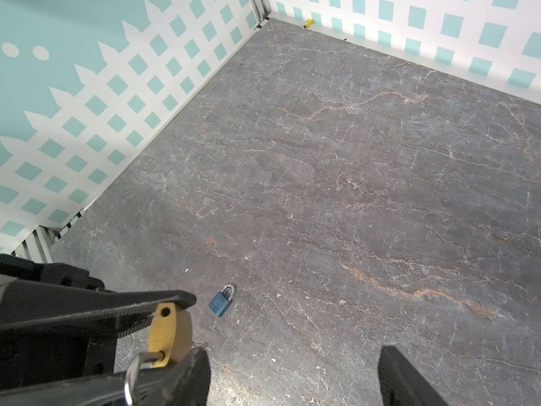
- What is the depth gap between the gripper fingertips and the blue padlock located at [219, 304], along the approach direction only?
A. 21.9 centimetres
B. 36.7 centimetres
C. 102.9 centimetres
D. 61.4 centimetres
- A.
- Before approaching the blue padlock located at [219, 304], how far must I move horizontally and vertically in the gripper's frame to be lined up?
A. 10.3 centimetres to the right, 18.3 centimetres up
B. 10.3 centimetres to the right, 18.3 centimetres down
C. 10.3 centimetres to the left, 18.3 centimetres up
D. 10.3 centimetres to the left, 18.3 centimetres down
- D.
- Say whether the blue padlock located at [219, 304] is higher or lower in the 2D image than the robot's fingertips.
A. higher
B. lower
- A.
